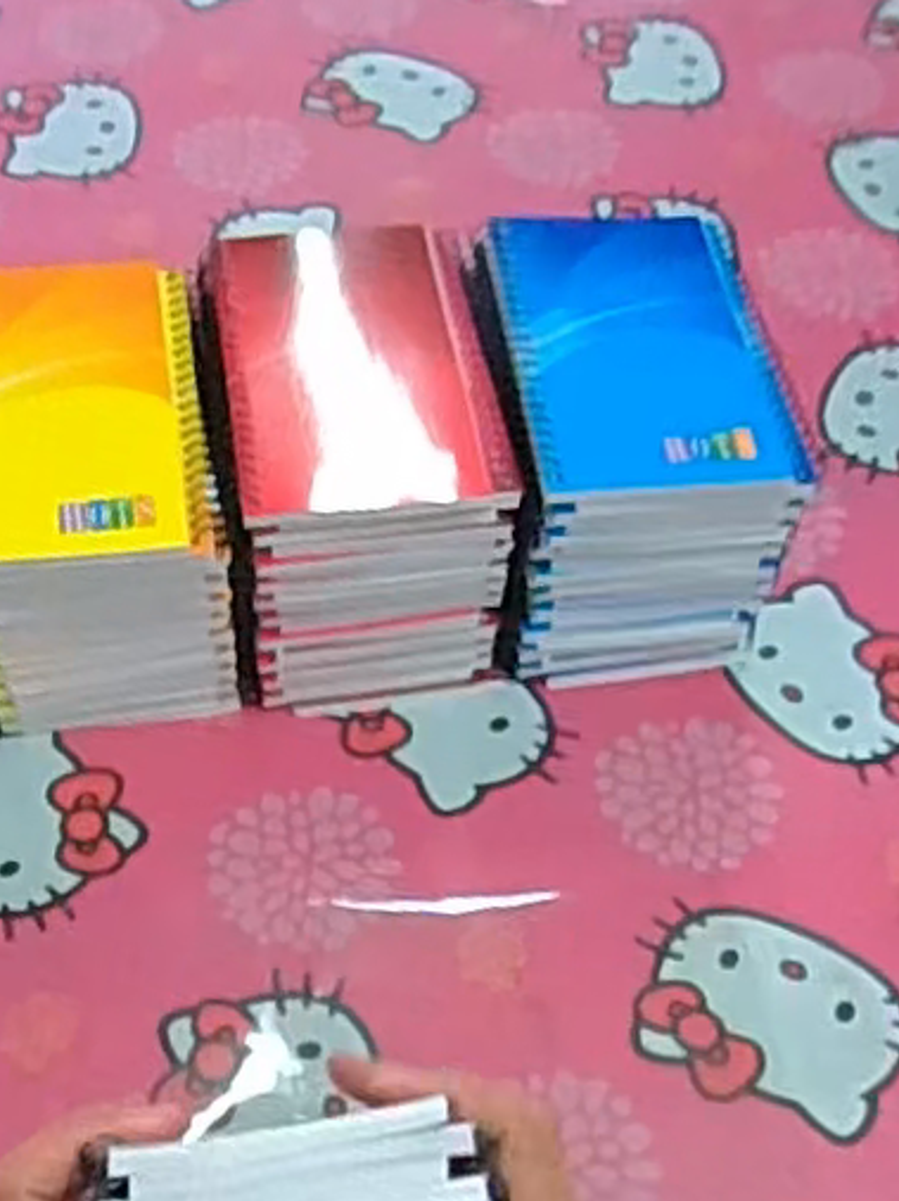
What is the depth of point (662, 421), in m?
0.498
